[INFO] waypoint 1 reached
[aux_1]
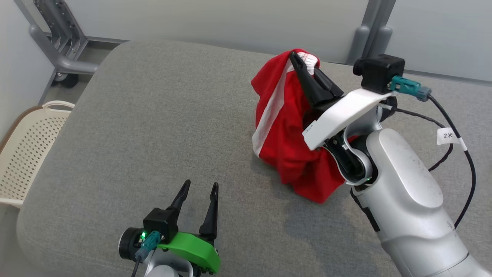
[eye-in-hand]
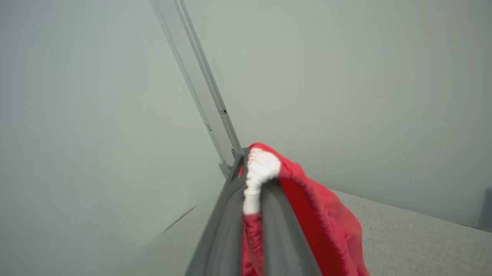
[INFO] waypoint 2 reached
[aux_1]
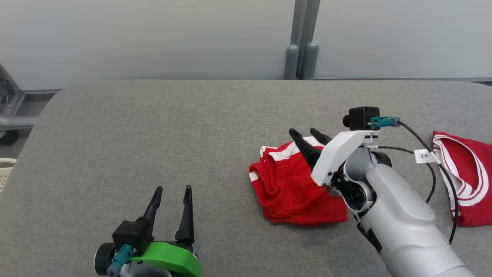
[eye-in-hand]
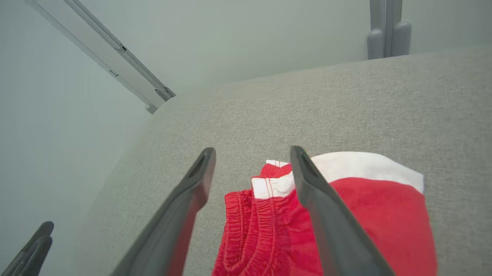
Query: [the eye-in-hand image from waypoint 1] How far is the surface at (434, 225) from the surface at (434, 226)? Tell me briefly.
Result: Estimated: 2 mm.
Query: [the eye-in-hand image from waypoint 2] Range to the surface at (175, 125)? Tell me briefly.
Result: 441 mm from the camera.
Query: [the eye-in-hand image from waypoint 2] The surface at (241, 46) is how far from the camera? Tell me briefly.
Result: Estimated at 658 mm.
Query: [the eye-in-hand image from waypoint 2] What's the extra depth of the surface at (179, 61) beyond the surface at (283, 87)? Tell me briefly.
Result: 471 mm, approximately.
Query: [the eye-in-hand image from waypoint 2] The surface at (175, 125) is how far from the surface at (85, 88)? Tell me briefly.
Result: approx 554 mm
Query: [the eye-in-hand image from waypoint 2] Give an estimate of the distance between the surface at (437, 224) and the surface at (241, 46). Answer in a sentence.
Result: It's about 666 mm.
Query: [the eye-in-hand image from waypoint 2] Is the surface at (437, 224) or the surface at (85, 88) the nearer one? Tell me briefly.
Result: the surface at (437, 224)
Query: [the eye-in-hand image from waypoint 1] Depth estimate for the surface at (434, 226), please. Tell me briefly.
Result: Looks like 267 mm.
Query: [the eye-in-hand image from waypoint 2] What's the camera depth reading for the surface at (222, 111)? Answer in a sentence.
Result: It's 381 mm away.
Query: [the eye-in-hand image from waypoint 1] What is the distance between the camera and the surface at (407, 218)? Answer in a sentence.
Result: That's 295 mm.
